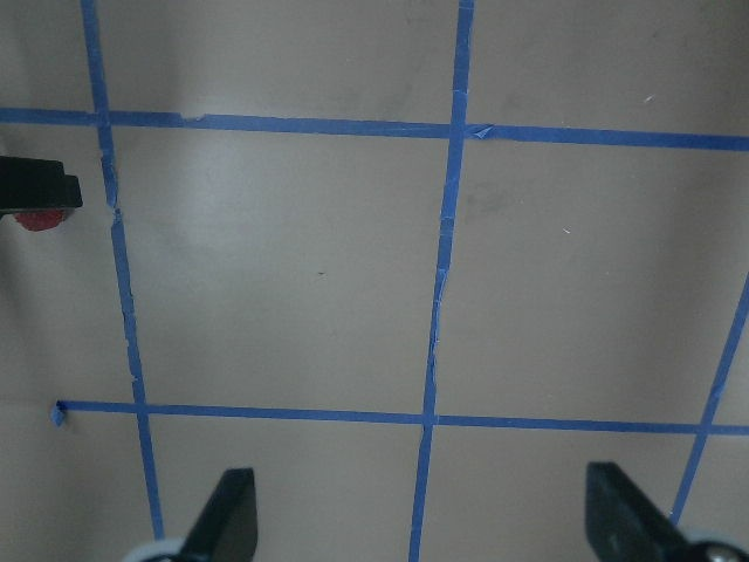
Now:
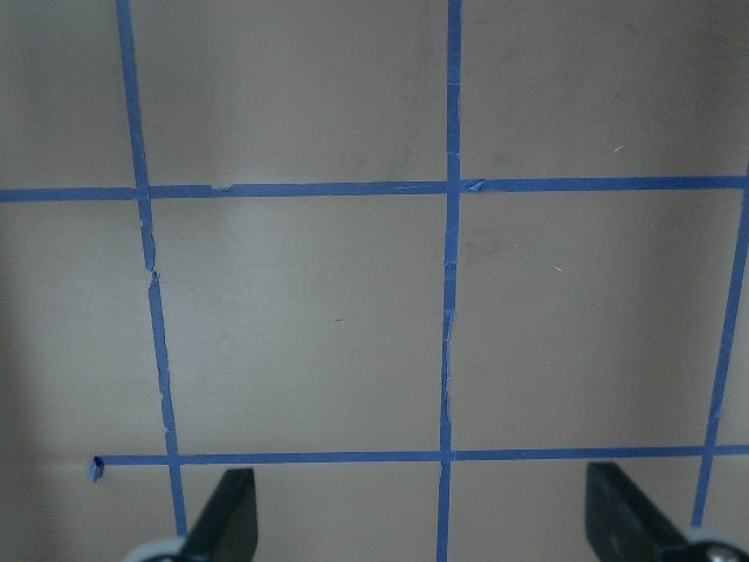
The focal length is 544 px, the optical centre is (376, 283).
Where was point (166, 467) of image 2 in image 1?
[133, 415]
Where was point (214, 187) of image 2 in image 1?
[184, 117]
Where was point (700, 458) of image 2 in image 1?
[694, 436]
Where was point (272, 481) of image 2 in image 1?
[246, 436]
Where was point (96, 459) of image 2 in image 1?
[59, 404]
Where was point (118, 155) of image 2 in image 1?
[73, 72]
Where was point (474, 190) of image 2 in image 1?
[480, 136]
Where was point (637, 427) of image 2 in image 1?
[632, 402]
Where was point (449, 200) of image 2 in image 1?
[452, 147]
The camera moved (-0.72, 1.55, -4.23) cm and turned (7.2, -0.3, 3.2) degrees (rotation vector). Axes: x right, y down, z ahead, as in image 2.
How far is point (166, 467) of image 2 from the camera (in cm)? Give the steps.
Same point in image 1: (133, 415)
Lens distortion: small
With the camera's turn undone = (133, 415) rotated by (-7.2, 0.3, -3.2) degrees = (136, 504)
Parallax in y = 504 - 467 = 37 px
Pixels from centre = 504 - 283 = 221 px
Depth = (focal length * move down - pixels from centre * move ahead) / parallax = (544 * 1.55 - 221 * (-4.23)) / 37 = (843.2 - (-934.83)) / 37 = 1778.03 / 37 = 48.1 cm
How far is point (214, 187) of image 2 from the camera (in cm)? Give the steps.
Same point in image 1: (184, 117)
Lens distortion: small
With the camera's turn undone = (184, 117) rotated by (-7.2, 0.3, -3.2) degrees = (186, 200)
Parallax in x = 186 - 214 = -28 px
Pixels from centre = 186 - 376 = -190 px
Depth = (focal length * move right - pixels from centre * move ahead) / parallax = (544 * (-0.72) - (-190) * (-4.23)) / (-28) = (-391.68 - 803.7) / (-28) = -1195.38 / (-28) = 42.7 cm
